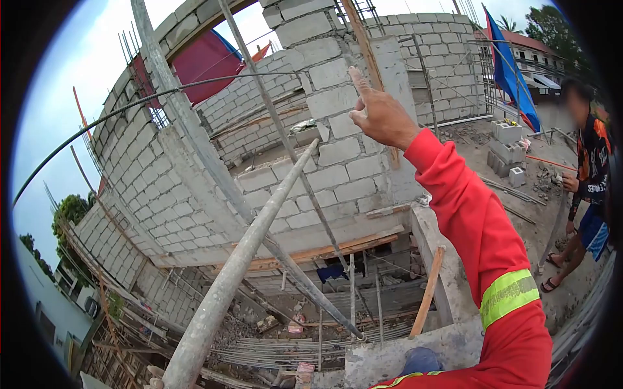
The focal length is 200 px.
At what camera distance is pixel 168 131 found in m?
1.63

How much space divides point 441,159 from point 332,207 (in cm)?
195.7

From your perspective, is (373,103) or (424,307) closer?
(373,103)

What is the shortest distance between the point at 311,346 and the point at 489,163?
4925mm

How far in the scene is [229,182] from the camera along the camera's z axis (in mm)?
539

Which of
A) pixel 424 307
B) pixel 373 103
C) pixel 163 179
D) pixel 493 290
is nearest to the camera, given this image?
pixel 493 290

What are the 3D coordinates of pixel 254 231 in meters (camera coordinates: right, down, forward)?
(-0.154, 0.079, 0.467)

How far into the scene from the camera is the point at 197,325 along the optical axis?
0.719ft

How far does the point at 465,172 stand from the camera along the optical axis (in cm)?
21.1

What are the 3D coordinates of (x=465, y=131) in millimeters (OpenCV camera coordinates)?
(2602, -1199, 2635)

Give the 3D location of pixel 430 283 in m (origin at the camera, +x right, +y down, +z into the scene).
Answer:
(0.870, 0.646, 1.255)

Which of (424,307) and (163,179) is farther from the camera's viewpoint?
(163,179)

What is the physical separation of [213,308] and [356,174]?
5.629 feet

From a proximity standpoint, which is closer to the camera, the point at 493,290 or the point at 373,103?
the point at 493,290

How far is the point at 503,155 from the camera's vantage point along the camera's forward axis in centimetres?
151.7

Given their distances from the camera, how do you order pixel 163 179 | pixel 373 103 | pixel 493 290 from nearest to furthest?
pixel 493 290
pixel 373 103
pixel 163 179

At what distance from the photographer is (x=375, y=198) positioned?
2018 mm

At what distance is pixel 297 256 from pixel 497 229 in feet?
8.35

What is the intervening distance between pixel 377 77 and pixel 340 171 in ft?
3.01

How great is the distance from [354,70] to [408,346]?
149.2 centimetres

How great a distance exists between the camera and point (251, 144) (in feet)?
17.71

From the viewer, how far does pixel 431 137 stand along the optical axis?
236mm

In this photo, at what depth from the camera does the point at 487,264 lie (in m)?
0.18
